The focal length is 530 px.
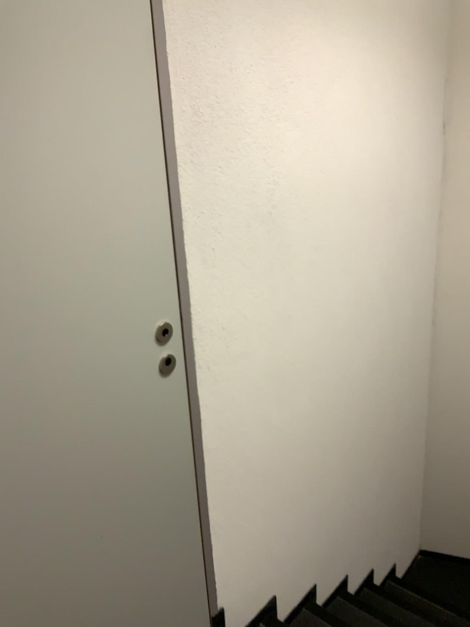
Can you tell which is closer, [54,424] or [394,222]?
[54,424]

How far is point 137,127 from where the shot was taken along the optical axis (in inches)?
44.6

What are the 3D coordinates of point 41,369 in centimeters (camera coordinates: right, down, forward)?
(-38, 13, 104)

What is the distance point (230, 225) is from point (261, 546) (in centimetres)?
110

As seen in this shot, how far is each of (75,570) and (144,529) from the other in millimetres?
198

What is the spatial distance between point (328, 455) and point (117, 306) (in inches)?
47.9

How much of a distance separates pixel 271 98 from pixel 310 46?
240 millimetres

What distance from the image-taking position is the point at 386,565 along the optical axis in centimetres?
275

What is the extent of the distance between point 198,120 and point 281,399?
92 centimetres

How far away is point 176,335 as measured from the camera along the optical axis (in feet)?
4.33

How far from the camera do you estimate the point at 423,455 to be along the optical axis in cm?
293

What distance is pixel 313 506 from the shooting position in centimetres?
201

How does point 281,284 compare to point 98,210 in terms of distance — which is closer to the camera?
point 98,210

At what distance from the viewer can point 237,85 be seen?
1336 millimetres

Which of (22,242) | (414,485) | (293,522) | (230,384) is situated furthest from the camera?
(414,485)

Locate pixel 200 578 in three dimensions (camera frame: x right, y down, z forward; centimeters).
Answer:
(-10, 80, 155)

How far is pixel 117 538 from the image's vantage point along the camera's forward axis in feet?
4.15

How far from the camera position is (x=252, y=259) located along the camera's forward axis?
1.50 metres

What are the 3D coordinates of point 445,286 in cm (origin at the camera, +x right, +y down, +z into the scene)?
(104, -10, 258)

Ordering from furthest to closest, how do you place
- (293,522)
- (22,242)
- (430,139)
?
1. (430,139)
2. (293,522)
3. (22,242)

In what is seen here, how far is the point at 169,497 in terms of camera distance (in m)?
1.39

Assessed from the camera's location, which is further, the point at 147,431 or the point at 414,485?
the point at 414,485

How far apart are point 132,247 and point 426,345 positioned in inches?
78.1
